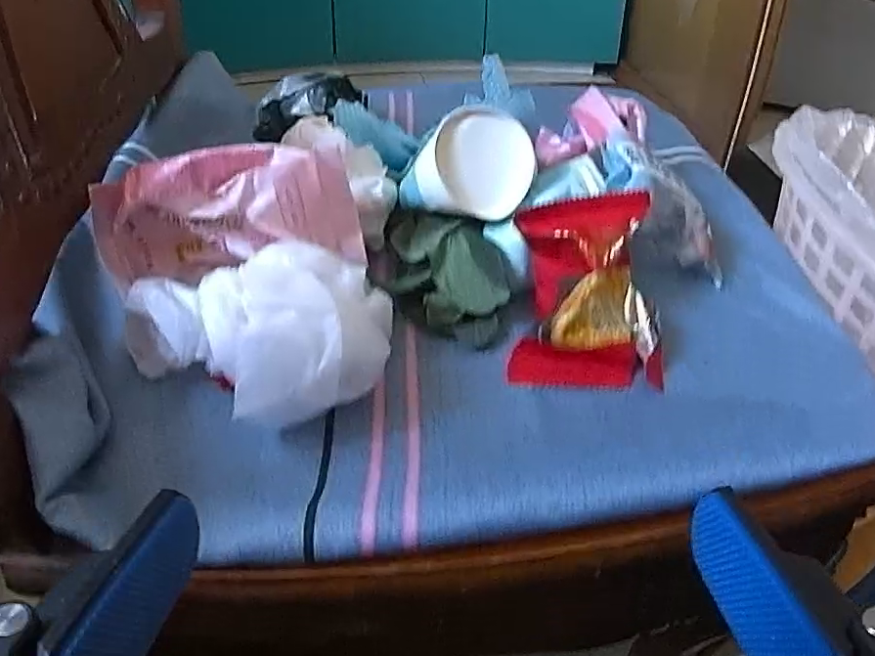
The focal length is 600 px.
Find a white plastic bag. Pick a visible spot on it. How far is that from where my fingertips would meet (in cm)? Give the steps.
Where the fingertips would meet: at (441, 482), depth ≈ 13.1 cm
White plastic bag: at (290, 326), depth ≈ 20.5 cm
Ahead = object depth - fingertip depth = 20.5 - 13.1 = 7.4 cm
Right of the fingertips ≈ -5.3 cm
Down from the fingertips ≈ -3.5 cm
Distance = √(ahead² + right² + down²) = √(7.4² + (-5.3)² + (-3.5)²) = 9.8 cm
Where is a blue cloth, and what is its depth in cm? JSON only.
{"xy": [768, 400], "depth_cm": 24.0}
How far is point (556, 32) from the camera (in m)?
1.578
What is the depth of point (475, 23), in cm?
153.1
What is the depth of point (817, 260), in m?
0.299
